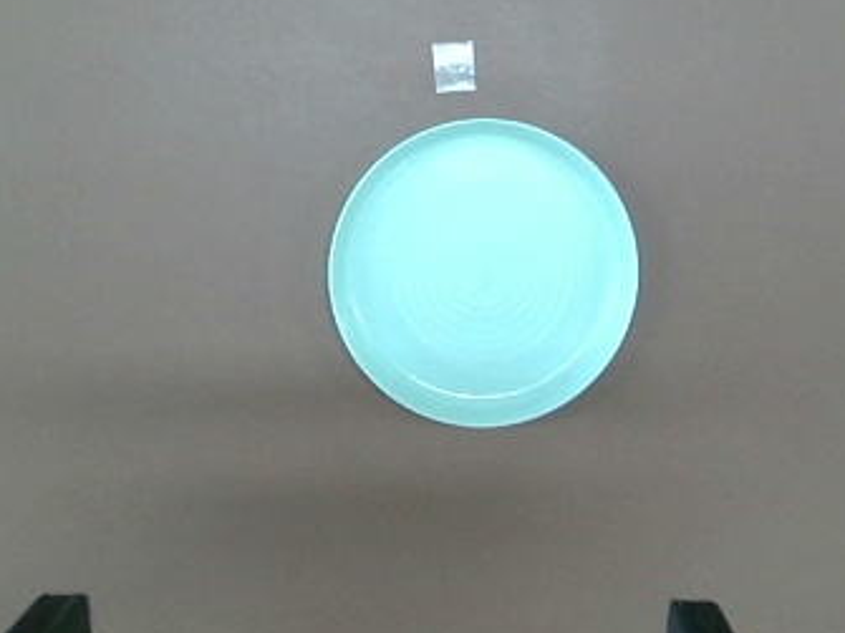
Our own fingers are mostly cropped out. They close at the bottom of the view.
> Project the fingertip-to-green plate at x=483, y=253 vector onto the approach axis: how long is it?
about 435 mm
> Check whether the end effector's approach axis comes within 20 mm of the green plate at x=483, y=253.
no
